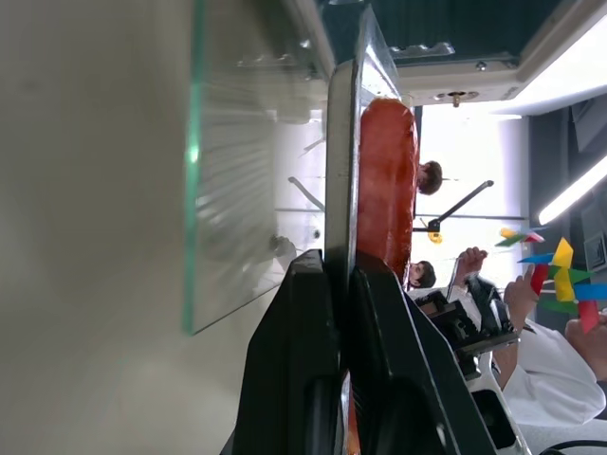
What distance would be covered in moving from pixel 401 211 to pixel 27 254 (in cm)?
11.2

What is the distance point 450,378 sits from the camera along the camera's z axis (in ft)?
0.199

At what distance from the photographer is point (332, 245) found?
7.9 centimetres

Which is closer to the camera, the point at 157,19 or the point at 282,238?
the point at 157,19

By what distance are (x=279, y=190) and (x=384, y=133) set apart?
17.5cm

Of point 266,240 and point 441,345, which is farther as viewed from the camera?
point 266,240

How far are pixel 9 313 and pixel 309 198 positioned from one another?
0.268 meters

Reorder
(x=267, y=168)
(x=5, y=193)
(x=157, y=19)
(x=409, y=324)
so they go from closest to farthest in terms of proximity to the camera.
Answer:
(x=409, y=324) < (x=5, y=193) < (x=157, y=19) < (x=267, y=168)

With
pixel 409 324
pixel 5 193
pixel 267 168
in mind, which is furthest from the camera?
pixel 267 168

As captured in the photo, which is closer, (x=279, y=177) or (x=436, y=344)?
(x=436, y=344)

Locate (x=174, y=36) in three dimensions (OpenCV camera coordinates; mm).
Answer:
(-54, -81, 155)

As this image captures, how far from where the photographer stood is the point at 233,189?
0.213 metres

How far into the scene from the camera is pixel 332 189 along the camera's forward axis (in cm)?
7.9

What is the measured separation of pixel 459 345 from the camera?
0.234 m

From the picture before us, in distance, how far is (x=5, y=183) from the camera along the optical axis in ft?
0.328

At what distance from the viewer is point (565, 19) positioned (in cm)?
22.8

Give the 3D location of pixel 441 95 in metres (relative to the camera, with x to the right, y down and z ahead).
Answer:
(0.130, -0.126, 0.349)

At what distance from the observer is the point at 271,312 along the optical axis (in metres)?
0.070

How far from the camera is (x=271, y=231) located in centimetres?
27.5

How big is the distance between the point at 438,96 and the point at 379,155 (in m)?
0.281

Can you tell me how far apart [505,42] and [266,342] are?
32.7 cm

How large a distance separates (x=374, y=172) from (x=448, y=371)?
6.5 centimetres

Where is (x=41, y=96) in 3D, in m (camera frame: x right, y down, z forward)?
(-0.076, -0.039, 0.107)
